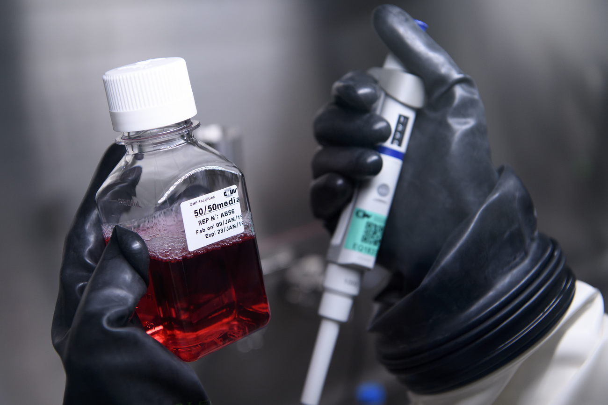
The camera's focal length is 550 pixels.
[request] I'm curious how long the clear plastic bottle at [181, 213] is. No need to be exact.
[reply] around 14 cm
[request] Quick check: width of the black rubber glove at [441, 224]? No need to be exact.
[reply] around 13 cm
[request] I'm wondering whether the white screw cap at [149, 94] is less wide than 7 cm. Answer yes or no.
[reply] yes
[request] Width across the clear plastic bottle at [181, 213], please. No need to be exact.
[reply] around 7 cm
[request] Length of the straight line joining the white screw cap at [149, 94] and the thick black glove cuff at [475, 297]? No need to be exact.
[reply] around 22 cm
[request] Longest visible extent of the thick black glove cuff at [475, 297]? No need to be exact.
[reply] around 13 cm
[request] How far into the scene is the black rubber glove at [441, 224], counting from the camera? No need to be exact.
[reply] around 38 cm
